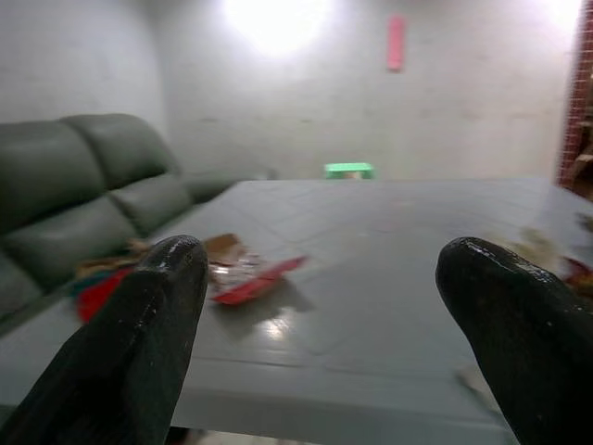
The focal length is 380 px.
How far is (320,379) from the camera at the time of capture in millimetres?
301

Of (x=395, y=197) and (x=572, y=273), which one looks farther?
(x=395, y=197)

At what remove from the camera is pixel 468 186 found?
0.901 m

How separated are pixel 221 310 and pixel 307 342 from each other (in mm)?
110

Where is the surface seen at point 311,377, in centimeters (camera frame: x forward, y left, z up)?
(30.4, -1.0, -12.5)

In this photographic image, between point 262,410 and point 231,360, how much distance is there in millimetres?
56

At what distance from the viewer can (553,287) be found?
70 millimetres

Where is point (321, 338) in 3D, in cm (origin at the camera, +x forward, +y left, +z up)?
(35.1, -2.1, -10.7)

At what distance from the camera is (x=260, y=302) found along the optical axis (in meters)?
0.419

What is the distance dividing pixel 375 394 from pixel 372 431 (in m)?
0.026

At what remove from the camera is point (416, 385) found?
288mm

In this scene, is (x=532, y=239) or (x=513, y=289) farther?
(x=532, y=239)

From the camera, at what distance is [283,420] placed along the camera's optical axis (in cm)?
28.7

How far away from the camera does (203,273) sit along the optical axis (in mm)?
101

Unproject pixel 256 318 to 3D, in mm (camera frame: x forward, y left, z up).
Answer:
(390, 45, -98)

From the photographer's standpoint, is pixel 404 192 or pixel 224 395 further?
pixel 404 192

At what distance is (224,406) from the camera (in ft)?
0.966

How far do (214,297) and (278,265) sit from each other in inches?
3.44

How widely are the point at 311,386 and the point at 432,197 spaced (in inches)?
25.51

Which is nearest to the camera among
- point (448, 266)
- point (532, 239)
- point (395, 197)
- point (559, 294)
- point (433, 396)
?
point (559, 294)

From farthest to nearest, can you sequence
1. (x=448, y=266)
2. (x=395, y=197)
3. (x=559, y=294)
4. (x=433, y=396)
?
1. (x=395, y=197)
2. (x=433, y=396)
3. (x=448, y=266)
4. (x=559, y=294)

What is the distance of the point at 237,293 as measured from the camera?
0.410m

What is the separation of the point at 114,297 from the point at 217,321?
333 mm
